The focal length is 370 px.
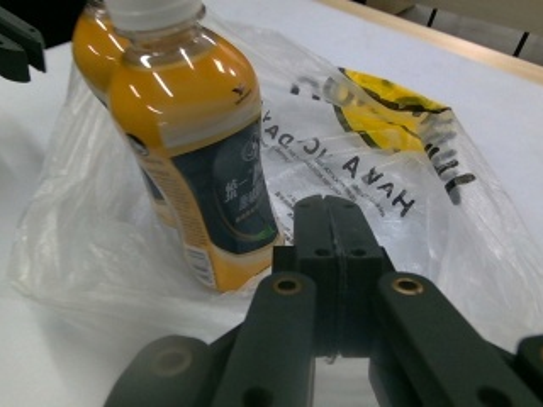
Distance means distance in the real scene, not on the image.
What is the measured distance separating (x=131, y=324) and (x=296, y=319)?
18.2 centimetres

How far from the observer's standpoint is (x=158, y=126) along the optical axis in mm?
132

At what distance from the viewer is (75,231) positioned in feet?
0.847

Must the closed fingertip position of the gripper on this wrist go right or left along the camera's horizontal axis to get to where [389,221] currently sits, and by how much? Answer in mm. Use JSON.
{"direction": "right", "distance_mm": 62}

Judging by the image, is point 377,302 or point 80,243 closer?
point 377,302

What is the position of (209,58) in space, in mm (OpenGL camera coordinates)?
(-22, 52, -134)

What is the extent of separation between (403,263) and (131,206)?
0.622 feet

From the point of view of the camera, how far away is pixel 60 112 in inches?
15.06

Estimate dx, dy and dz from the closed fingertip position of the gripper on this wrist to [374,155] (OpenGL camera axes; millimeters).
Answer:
(61, 42, -158)

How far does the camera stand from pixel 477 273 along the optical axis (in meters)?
0.210

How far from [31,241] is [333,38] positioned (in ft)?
1.181

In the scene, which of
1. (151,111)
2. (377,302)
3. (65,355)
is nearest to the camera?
(377,302)

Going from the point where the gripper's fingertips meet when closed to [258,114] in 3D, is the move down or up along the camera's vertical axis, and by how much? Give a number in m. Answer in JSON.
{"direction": "up", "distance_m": 0.043}

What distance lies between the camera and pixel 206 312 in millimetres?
209

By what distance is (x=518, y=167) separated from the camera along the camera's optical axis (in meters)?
0.262

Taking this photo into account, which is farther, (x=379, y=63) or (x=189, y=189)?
(x=379, y=63)

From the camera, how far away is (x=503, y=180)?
255 mm

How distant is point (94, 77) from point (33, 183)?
18.5cm

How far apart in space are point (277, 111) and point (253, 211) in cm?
16.2

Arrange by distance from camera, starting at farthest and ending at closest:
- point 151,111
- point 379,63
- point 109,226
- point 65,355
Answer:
point 379,63 → point 109,226 → point 65,355 → point 151,111

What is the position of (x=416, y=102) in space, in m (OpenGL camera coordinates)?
(0.105, 0.073, -0.260)

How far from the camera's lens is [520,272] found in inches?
8.18

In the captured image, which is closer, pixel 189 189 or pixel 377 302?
pixel 377 302

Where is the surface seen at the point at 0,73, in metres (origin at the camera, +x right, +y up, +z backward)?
(-0.156, 0.075, -0.221)

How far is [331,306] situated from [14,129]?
40.6 cm

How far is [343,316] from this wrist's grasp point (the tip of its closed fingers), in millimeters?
37

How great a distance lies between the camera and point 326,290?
0.079 meters
